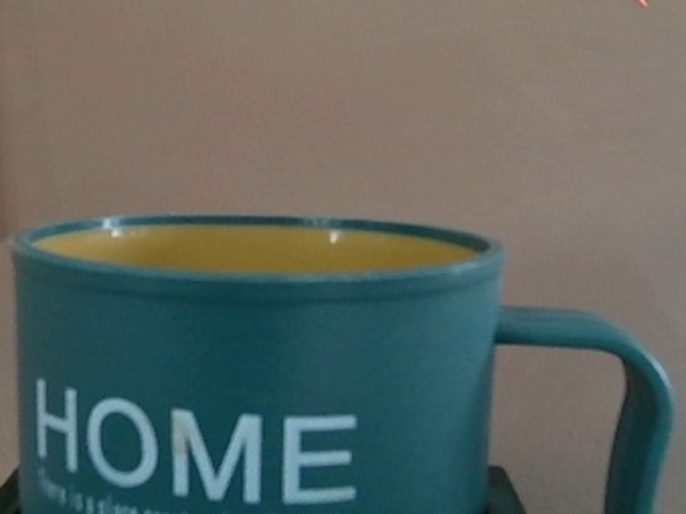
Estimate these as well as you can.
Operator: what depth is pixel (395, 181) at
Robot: 0.370 metres
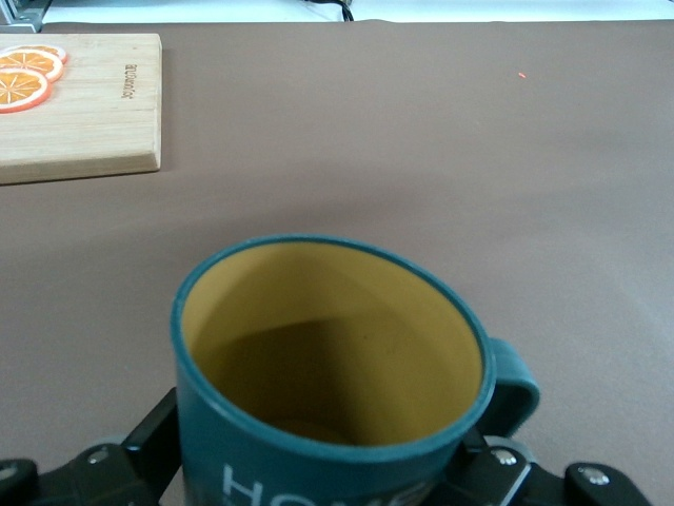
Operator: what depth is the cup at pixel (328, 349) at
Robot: 0.148 metres
